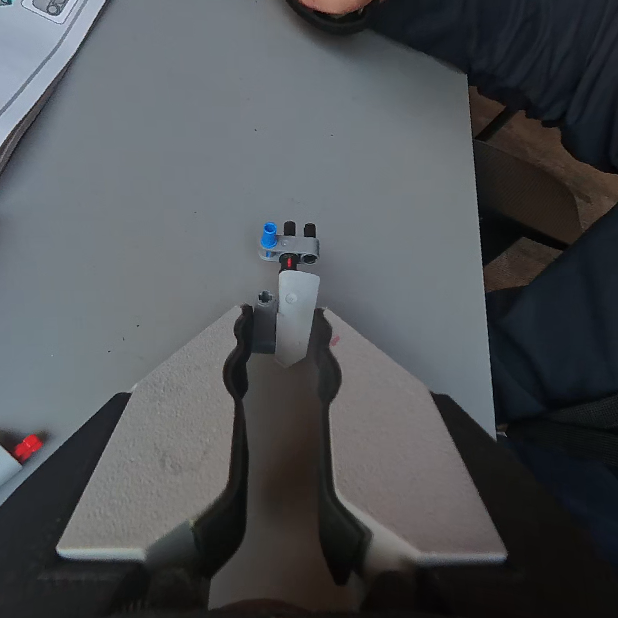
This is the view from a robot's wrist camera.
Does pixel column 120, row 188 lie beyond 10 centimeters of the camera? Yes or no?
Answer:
Yes.
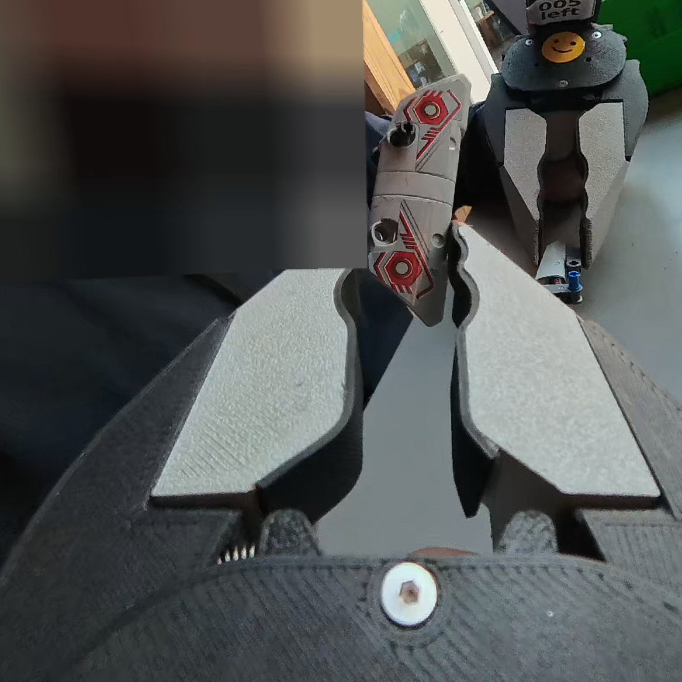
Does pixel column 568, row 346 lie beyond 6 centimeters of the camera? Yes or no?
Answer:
Yes.
